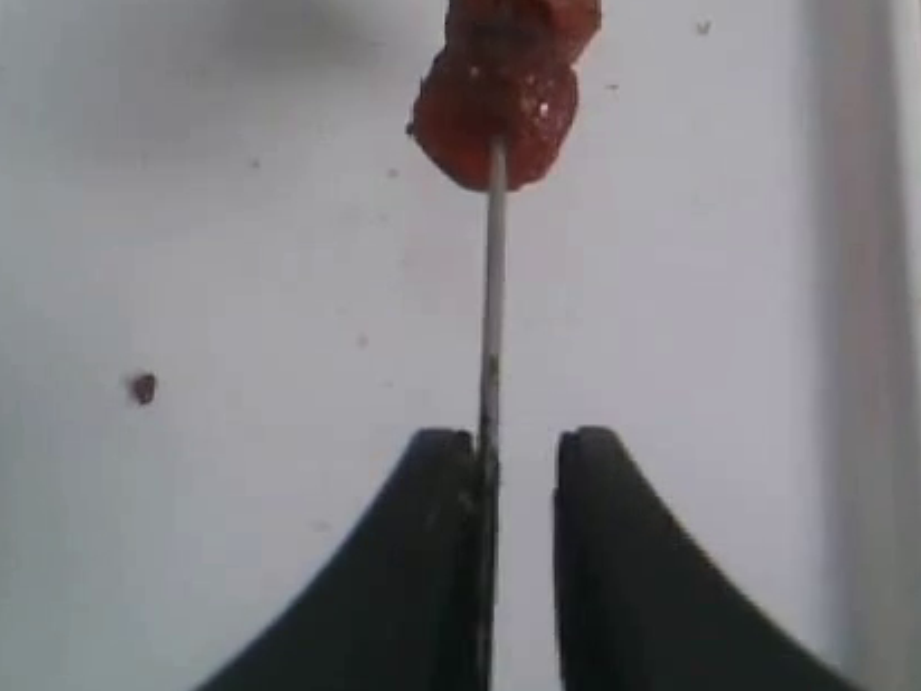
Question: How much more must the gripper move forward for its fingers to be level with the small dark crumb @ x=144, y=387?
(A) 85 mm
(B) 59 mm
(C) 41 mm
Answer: (B) 59 mm

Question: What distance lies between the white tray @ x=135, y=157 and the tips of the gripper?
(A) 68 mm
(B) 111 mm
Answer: (B) 111 mm

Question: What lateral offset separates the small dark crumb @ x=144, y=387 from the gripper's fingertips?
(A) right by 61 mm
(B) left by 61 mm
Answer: (B) left by 61 mm

